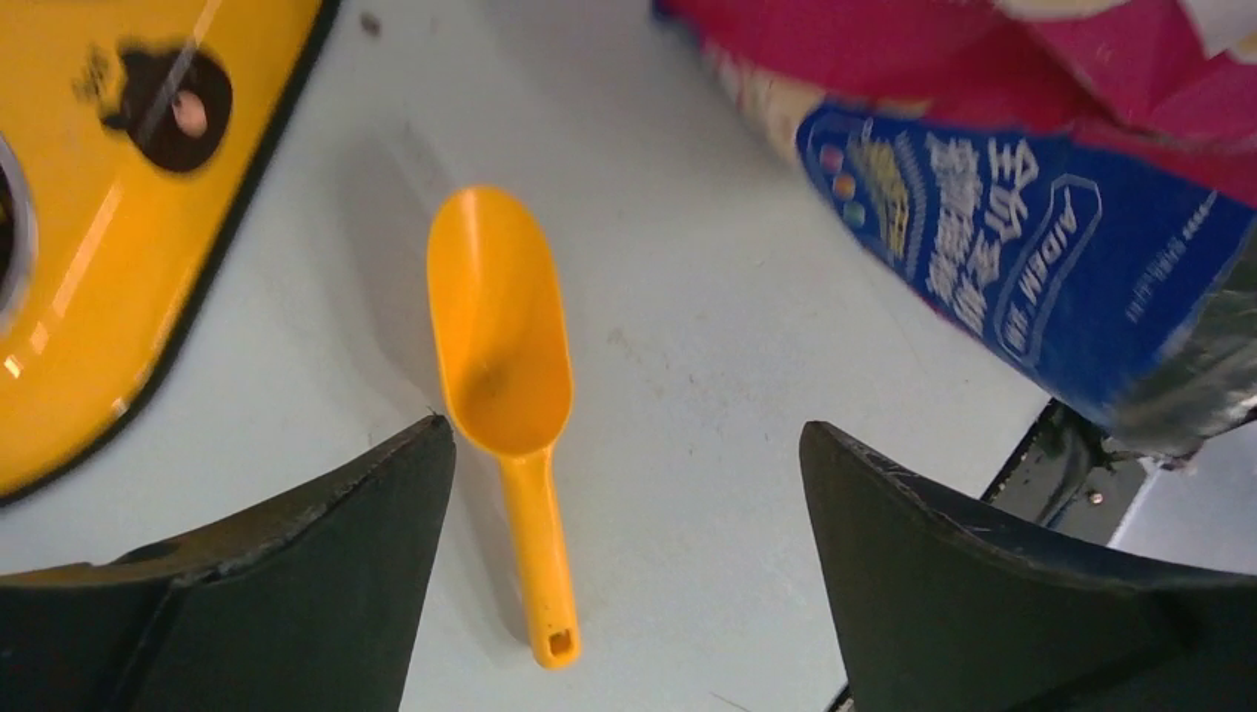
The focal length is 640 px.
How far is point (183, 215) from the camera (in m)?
0.262
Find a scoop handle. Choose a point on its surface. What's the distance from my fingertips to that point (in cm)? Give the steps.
Where the fingertips would meet: pixel (622, 433), depth ~ 14.9 cm
Scoop handle: pixel (525, 470), depth ~ 29.3 cm
Forward = object depth - fingertip depth = 29.3 - 14.9 = 14.4 cm
Right of the fingertips ~ -4.7 cm
Down from the fingertips ~ 3.4 cm
Total distance = sqrt(forward**2 + right**2 + down**2) = sqrt(14.4**2 + (-4.7)**2 + 3.4**2) = 15.5 cm
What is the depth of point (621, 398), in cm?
35.7
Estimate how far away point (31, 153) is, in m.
0.224
